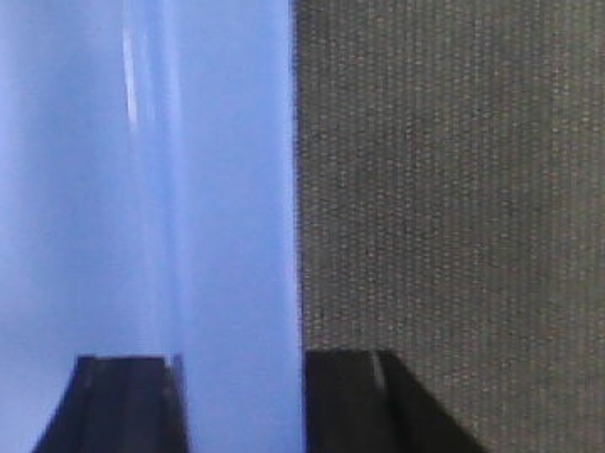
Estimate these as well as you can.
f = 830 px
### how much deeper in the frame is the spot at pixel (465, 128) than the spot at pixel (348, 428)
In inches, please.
4.4 inches

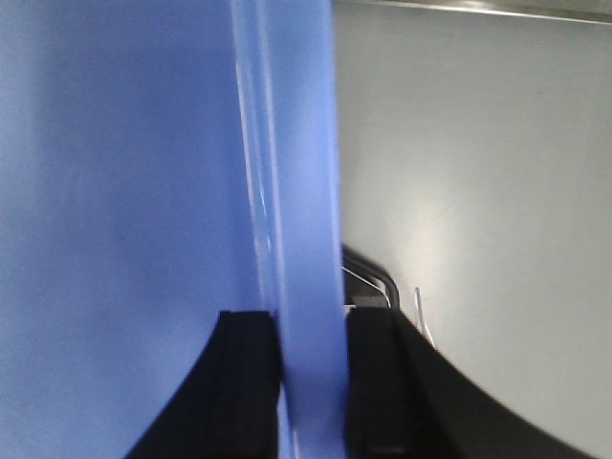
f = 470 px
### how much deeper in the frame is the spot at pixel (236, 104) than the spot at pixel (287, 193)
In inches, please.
3.5 inches

